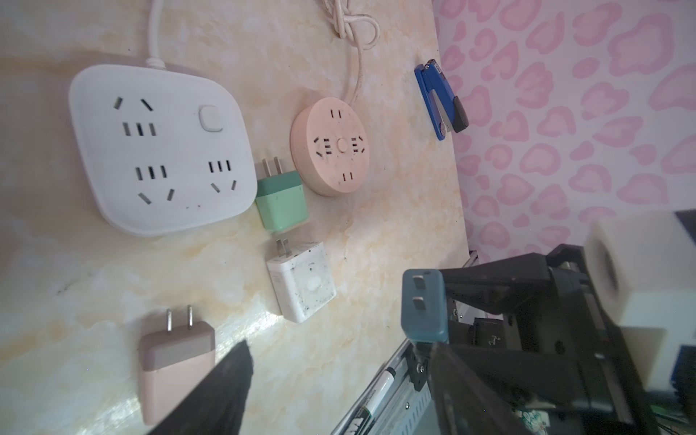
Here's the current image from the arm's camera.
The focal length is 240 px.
To make the plug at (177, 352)'s bounding box enclose the scuffed white charger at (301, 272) as well, do you extend it on the right or left side?
=> right
Scanning the image from right to left, would you reach the plug before or after the gripper?
=> after
In image coordinates where y increases downward, which object has the bigger y value: the plug or the scuffed white charger?
=> the plug
